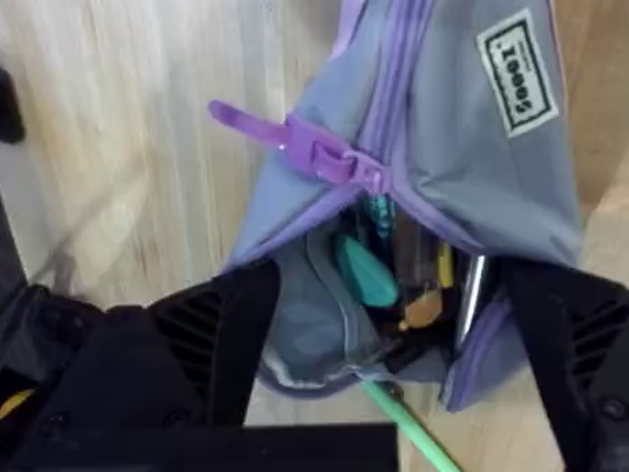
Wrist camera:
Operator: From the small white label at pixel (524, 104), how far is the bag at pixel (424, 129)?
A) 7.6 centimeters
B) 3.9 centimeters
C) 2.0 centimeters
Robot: B) 3.9 centimeters
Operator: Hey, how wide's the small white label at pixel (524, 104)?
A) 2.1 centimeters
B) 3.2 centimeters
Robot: A) 2.1 centimeters
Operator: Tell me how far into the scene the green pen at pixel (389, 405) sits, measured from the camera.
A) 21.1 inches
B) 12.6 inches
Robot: B) 12.6 inches
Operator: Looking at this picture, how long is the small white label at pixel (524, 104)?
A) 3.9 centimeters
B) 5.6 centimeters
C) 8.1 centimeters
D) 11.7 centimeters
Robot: A) 3.9 centimeters
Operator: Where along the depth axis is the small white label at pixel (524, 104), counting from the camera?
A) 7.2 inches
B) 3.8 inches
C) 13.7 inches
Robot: A) 7.2 inches
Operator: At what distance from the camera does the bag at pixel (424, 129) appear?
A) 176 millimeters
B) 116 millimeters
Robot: A) 176 millimeters
